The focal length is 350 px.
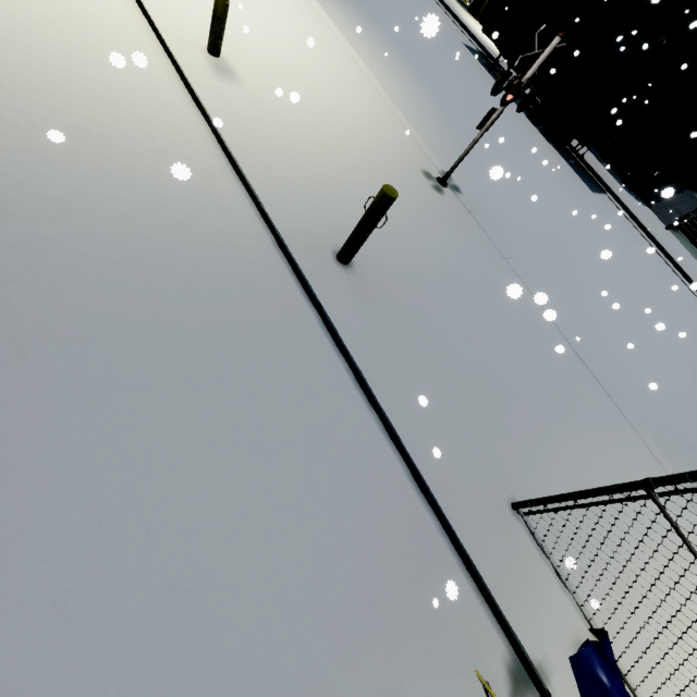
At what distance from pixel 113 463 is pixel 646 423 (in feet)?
31.2

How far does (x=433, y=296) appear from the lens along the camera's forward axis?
5.40 meters

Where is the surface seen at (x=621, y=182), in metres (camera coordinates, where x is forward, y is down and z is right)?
(20.52, -9.78, 16.06)

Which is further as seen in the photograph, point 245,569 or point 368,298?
point 368,298

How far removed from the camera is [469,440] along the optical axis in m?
4.25

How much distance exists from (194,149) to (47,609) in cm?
490

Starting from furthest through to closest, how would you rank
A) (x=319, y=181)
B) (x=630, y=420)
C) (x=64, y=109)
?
1. (x=630, y=420)
2. (x=319, y=181)
3. (x=64, y=109)

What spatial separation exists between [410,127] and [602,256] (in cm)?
518

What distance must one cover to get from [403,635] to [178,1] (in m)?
9.55

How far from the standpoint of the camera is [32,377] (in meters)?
2.59

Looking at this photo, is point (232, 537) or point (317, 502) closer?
point (232, 537)

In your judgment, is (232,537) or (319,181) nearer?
(232,537)

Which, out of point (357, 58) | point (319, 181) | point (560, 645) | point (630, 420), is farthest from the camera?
point (357, 58)

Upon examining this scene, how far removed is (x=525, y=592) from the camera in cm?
359

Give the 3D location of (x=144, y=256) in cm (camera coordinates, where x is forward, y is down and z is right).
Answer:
(351, -93, -205)

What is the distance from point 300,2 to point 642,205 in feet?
70.2

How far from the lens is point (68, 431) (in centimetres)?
254

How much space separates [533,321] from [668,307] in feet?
34.8

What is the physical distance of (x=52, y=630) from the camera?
206 centimetres

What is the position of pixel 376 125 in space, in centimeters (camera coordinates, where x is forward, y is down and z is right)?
(747, -478, 60)

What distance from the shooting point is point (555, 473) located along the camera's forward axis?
4.76 meters

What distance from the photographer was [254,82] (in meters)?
5.91

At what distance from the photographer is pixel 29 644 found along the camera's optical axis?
6.55 feet
